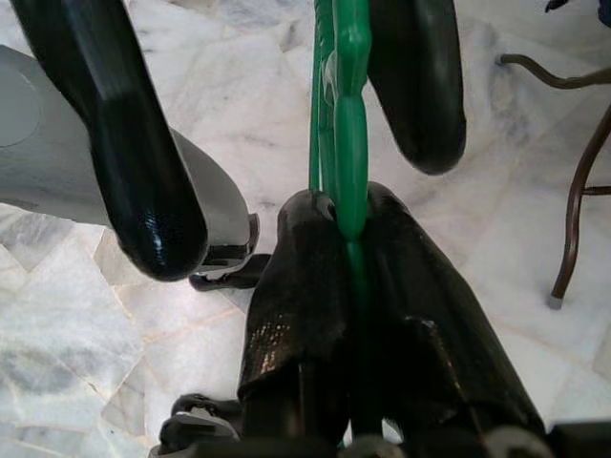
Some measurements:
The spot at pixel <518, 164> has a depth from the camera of 901 millimetres.
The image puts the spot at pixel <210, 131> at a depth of 879 millimetres.
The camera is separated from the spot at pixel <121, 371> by 725 millimetres.
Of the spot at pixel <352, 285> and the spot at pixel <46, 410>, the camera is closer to the spot at pixel <352, 285>.
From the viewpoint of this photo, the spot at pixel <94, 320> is 760 millimetres away.
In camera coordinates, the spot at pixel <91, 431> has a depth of 706 millimetres.
